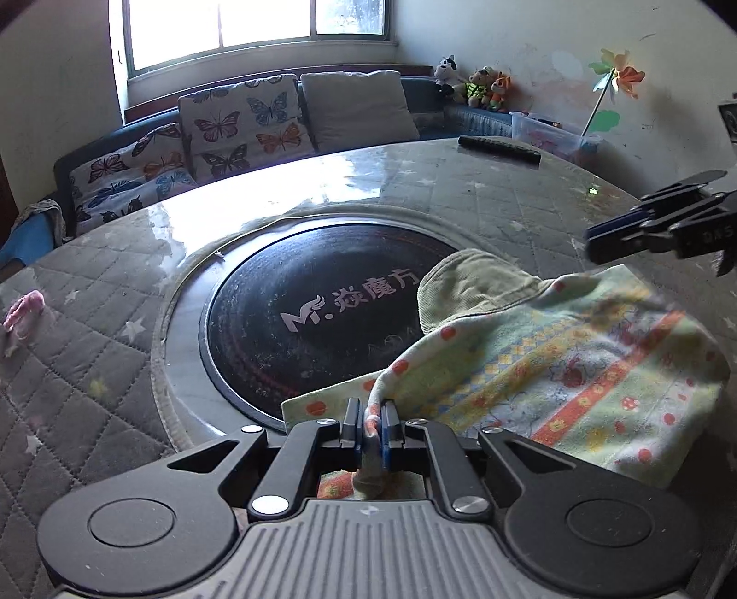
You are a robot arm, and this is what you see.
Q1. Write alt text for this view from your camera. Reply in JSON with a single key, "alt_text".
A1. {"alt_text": "A robot gripper holds a patterned cloth above a quilted grey table with a round black panel, with butterfly cushions and a window behind."}

Q2. Estimate depth: the point at column 213, row 136. (Unit: m) Format: JSON
A2. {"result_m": 1.295}

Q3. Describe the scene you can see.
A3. My gripper is holding a patterned, light-coloured piece of fabric over a table with a quilted grey covering and a round black panel in it. Behind the table is a seat with cushions, some printed with butterflies, beneath a bright window. A few soft toys sit in the far corner, and part of another robotic gripper shows on the right.

Q4. Tell me how far it is between the remote at column 500, row 148 and the small garment at column 576, row 369. (Unit: m) Format: JSON
A4. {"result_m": 0.540}

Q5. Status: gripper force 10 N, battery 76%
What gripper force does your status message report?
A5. 10 N

Q6. What's the depth of the remote at column 500, row 148 in this frame? (Unit: m) Format: JSON
A6. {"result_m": 0.552}

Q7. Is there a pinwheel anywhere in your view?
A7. Yes, there is a pinwheel near the wall on the right.

